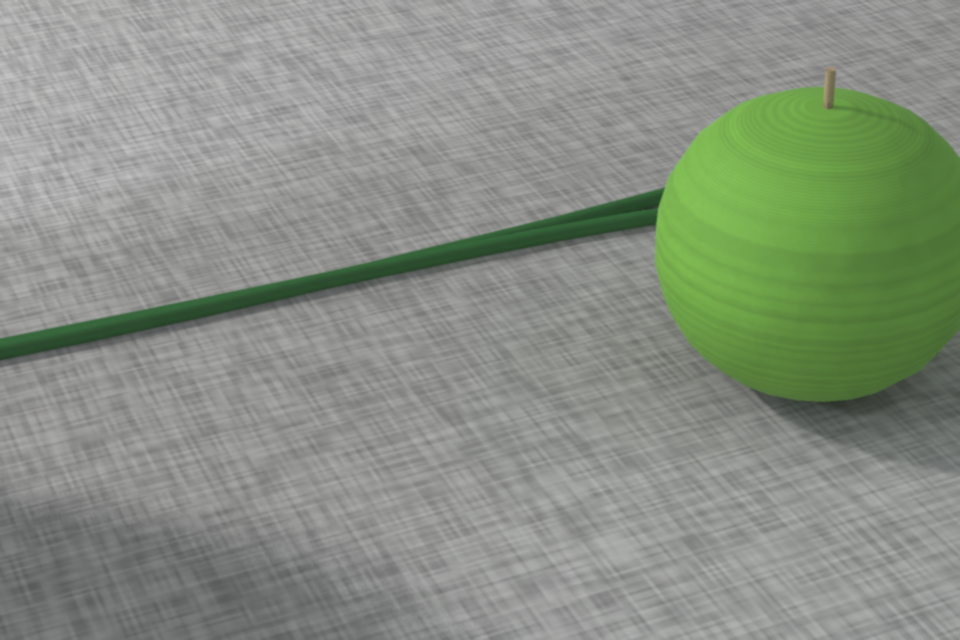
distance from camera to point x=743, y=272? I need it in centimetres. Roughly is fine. around 49 cm
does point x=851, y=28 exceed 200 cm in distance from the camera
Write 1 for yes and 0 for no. 0
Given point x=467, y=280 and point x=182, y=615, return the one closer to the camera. point x=182, y=615
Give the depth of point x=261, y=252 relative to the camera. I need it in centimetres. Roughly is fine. around 60 cm
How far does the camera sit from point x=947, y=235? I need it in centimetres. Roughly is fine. around 49 cm
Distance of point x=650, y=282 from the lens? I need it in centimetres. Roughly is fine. around 58 cm
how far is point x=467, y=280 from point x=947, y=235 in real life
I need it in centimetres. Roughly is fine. around 15 cm
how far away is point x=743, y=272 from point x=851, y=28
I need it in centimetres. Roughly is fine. around 28 cm
